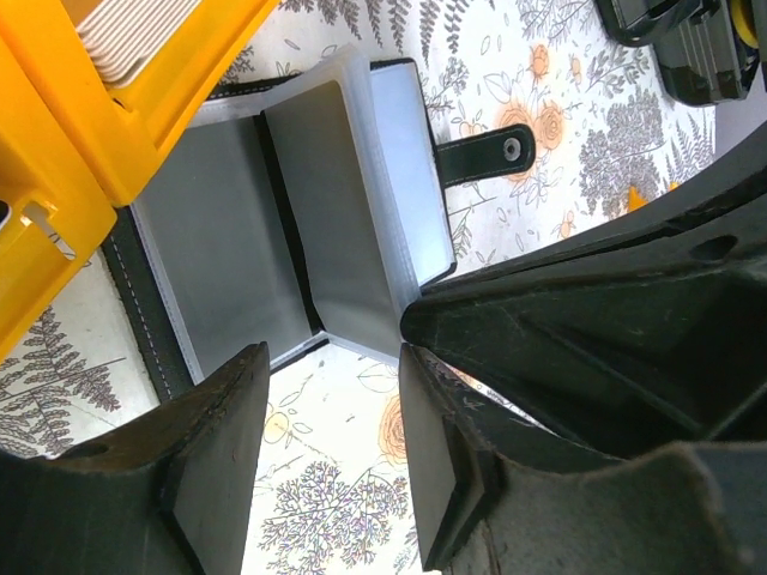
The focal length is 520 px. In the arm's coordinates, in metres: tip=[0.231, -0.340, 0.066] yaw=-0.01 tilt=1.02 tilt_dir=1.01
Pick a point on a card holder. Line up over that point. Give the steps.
Card holder: pixel (283, 222)
Where the gripper would land: (239, 336)
Offset right in the image ≈ 0.014 m
Offset up in the image ≈ 0.042 m
Image right, in the arm's axes = (cos(yaw), sin(yaw)) = (cos(-0.01), sin(-0.01)) = (1.000, -0.010)
Image up, in the arm's axes = (-sin(yaw), cos(yaw)) = (0.010, 1.000)
Move = offset right × image right + offset up × image up = 0.014 × (1.000, -0.010) + 0.042 × (0.010, 1.000) = (0.014, 0.042) m
Target = tip + move = (0.231, -0.340) + (0.014, 0.042) = (0.245, -0.298) m
Distance to move = √(0.014² + 0.042²) = 0.044 m
Already lined up (within 0.02 m)? 0.044 ≥ 0.02, so no
